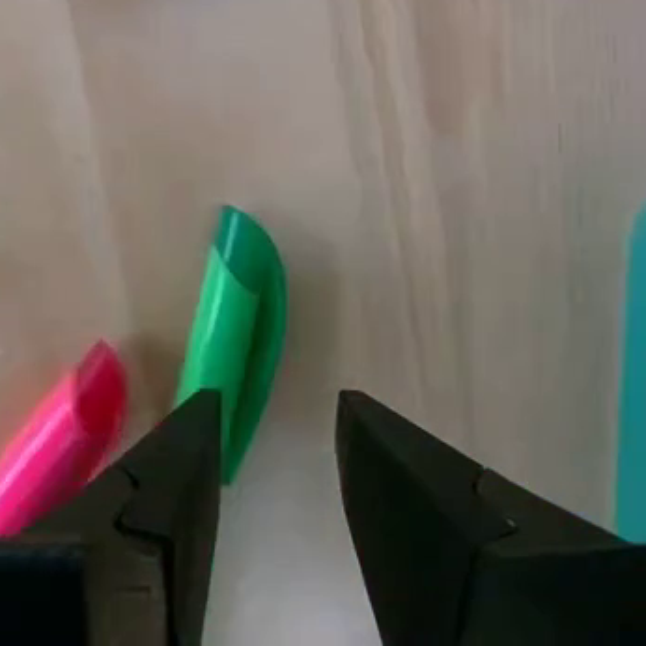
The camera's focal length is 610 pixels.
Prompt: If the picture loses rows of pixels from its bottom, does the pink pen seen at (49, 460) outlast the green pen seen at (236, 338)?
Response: no

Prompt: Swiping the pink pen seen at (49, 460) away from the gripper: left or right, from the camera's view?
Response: left

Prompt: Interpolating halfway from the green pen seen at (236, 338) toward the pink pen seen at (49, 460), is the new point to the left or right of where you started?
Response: left

